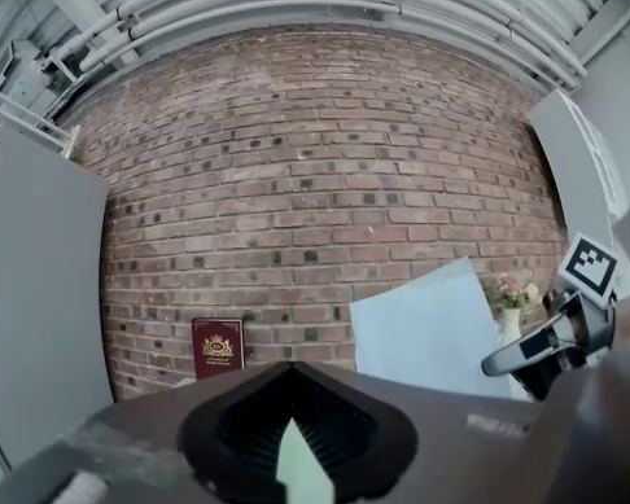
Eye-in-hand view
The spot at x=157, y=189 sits fifty-eight centimetres from the camera.
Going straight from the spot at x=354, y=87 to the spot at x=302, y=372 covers ninety-six centimetres.
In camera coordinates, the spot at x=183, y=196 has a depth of fifty-eight centimetres.
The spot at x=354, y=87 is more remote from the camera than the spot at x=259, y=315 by thirteen centimetres.
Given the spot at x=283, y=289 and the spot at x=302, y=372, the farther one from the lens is the spot at x=283, y=289.
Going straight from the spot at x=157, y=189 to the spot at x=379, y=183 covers eighty centimetres.
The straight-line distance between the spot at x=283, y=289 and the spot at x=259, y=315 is eleven centimetres.
